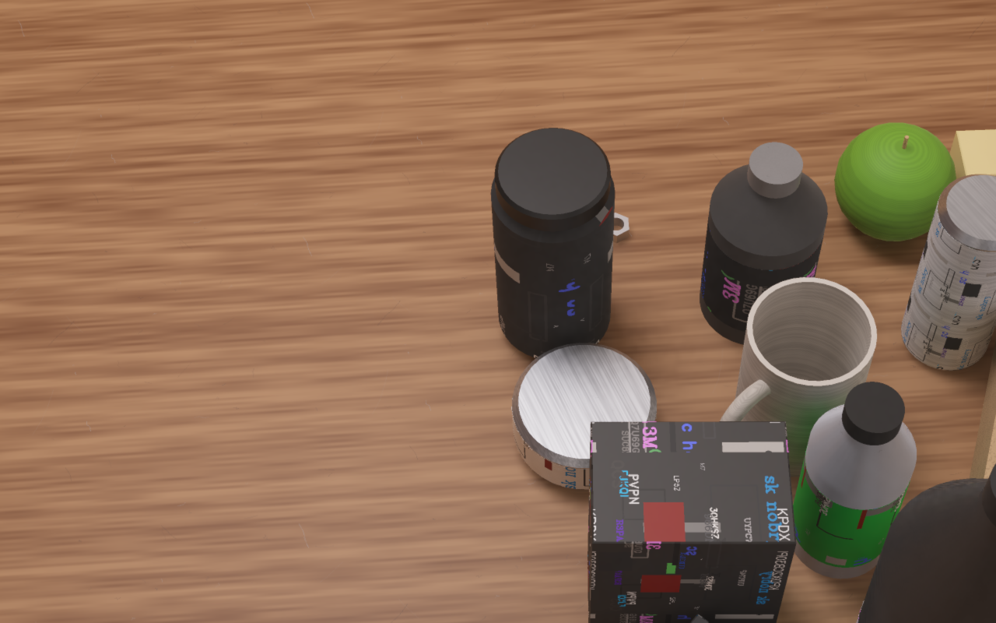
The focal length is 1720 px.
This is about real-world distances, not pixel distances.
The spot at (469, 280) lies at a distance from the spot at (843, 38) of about 326 millimetres.
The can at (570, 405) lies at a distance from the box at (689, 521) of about 194 millimetres.
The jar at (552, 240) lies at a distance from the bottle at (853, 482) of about 209 millimetres.
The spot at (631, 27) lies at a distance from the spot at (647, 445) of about 452 millimetres.
